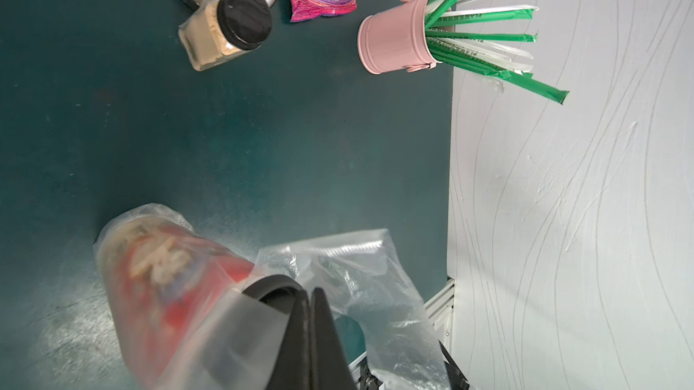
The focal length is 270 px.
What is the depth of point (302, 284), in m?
0.196
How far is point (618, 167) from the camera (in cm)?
50.5
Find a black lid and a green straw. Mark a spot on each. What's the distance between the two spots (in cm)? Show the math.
Black lid: at (244, 18), depth ≈ 20.7 cm
Green straw: at (435, 33), depth ≈ 38.4 cm
Gap across the image ≈ 23.7 cm
Depth gap = 38.4 − 20.7 = 17.7 cm
Total distance = √(gap across the image² + depth gap²) = √(23.7² + 17.7²) = 29.6 cm
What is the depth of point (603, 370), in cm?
54.0
